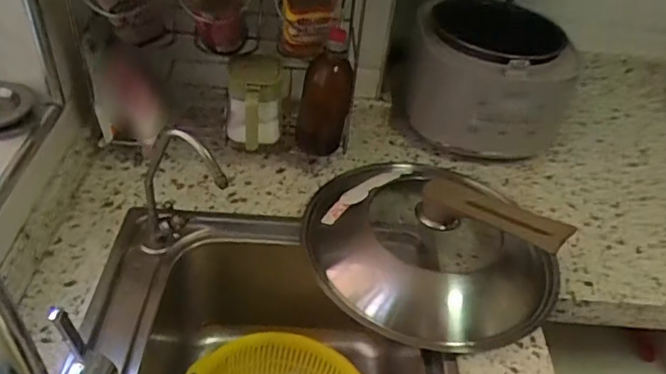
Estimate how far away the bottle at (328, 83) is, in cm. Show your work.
Endpoints: (339, 27), (316, 155)
Physical span ≈ 17.3 cm
Span in pixels = √((339 - 316)² + (155 - 27)²) = 130 px
Focal length ≈ 570 px
Depth = focal length × physical span / span in pixels = 570 × 17.3 / 130 = 75.9 cm
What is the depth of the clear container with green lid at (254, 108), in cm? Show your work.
Endpoints: (256, 54), (253, 151)
Physical span ≈ 13.0 cm
Span in pixels = √((256 - 253)² + (151 - 54)²) = 97 px
Depth = focal length × physical span / span in pixels = 570 × 13.0 / 97 = 76.4 cm
